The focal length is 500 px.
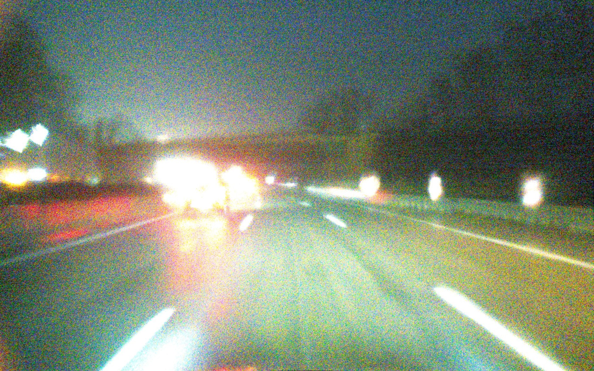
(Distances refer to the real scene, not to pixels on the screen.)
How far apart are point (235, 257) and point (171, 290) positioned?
328cm

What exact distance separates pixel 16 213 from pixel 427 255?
32.4ft

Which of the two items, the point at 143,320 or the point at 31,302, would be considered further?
the point at 31,302

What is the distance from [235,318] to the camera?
593cm

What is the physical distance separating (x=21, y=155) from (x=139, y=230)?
2450 centimetres

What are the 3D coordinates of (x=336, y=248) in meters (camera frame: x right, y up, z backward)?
(0.85, -1.53, -12.25)

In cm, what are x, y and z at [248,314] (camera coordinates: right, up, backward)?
(-63, -150, -597)

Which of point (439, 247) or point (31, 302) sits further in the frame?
point (439, 247)

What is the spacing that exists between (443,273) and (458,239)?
18.5 ft

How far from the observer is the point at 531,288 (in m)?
7.50

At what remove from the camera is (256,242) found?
525 inches

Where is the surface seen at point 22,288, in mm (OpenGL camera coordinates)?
(-4130, -1494, -7382)

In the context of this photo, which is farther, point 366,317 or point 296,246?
point 296,246

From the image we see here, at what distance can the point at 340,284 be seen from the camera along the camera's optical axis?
7.71 m

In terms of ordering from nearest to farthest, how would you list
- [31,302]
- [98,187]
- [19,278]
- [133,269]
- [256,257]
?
[31,302]
[19,278]
[133,269]
[256,257]
[98,187]

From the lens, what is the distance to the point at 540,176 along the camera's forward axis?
63.7 ft

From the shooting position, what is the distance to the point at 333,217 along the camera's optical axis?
2302 cm

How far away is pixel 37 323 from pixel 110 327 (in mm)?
922

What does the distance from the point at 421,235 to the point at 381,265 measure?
233 inches

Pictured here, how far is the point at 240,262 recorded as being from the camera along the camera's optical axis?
10123 mm

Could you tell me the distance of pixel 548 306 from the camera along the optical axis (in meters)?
6.36

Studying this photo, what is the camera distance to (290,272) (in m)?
8.71

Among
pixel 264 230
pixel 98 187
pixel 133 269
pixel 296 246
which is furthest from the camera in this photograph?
pixel 98 187
